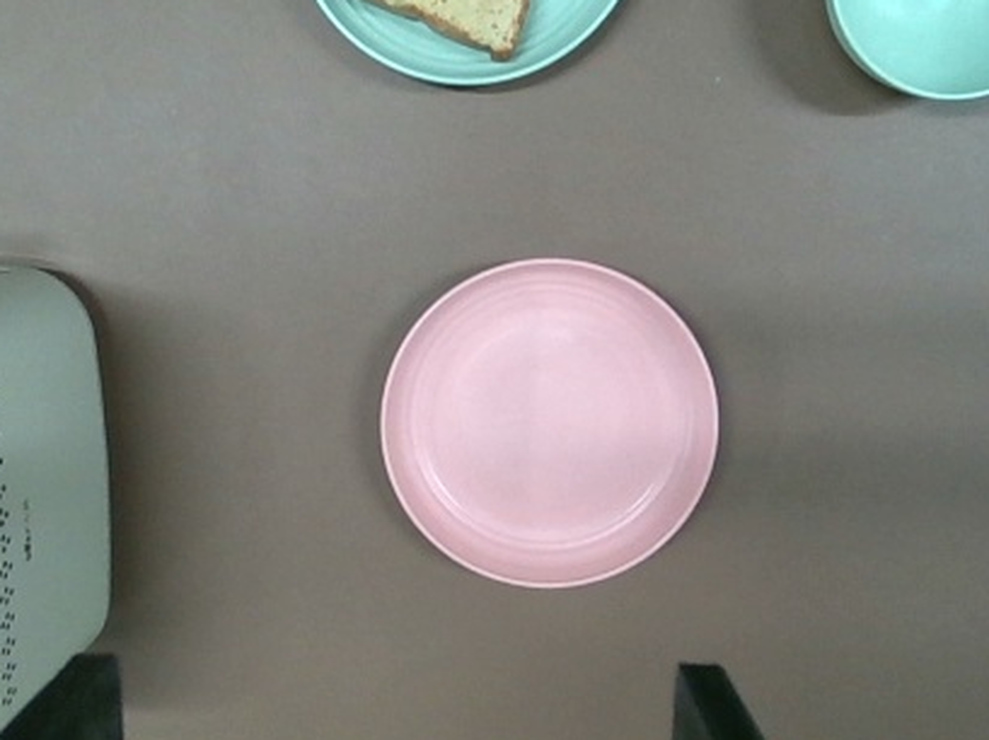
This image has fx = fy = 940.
The real-world width of the pink plate is close to 8.0 inches.
The pink plate is at a depth of 22.6 inches.
